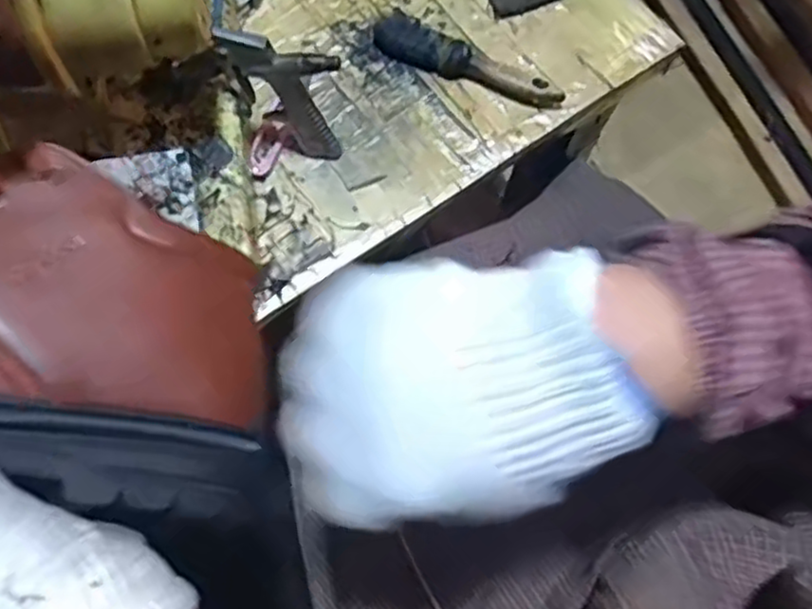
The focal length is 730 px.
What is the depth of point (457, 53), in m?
0.538
